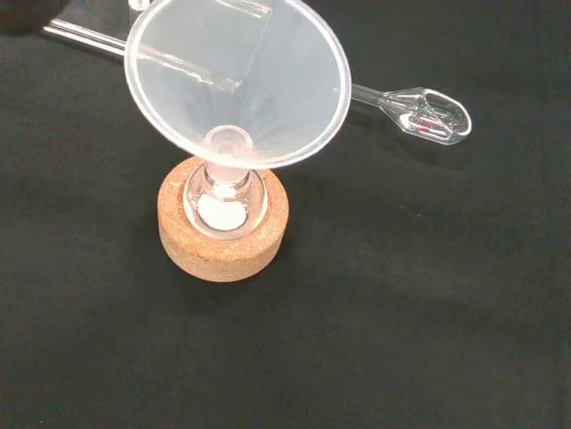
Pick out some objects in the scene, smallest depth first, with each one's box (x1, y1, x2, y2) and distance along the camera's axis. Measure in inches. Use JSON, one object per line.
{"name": "clear plastic funnel", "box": [125, 0, 352, 169], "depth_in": 9.9}
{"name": "glass spatula spoon", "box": [352, 84, 472, 146], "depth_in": 16.5}

